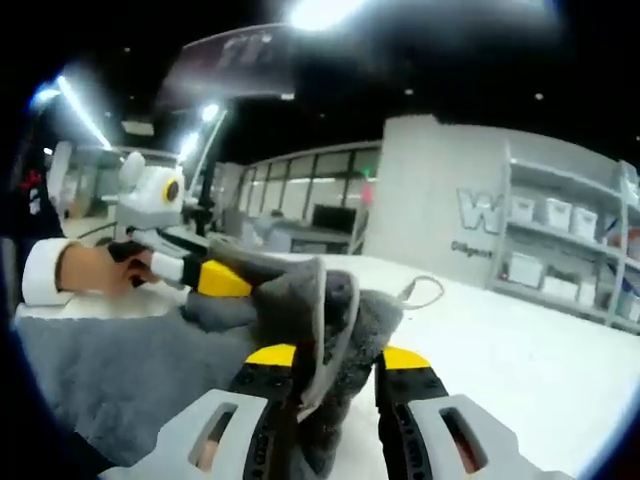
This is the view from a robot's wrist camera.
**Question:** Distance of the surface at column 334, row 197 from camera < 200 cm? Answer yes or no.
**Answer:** no

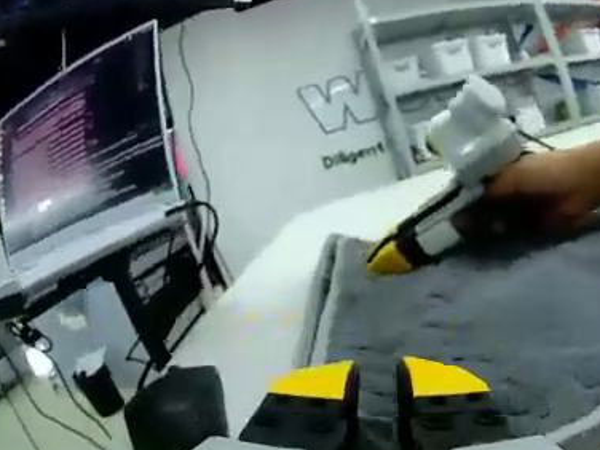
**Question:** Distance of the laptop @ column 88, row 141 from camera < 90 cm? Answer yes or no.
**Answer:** yes

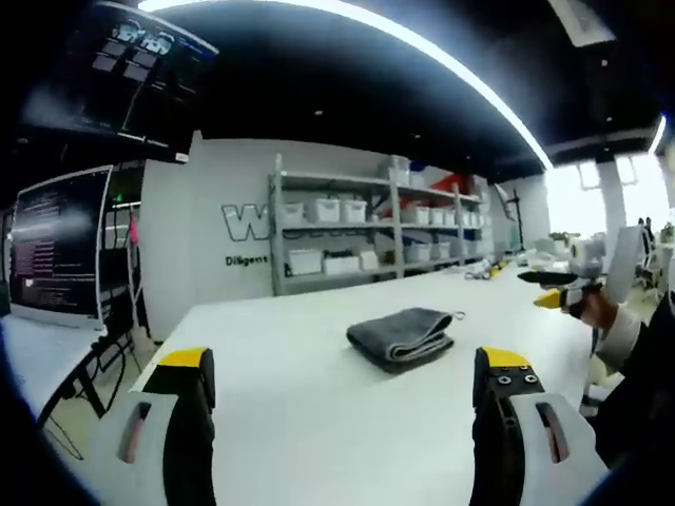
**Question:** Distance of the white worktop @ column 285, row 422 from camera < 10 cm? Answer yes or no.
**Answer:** no

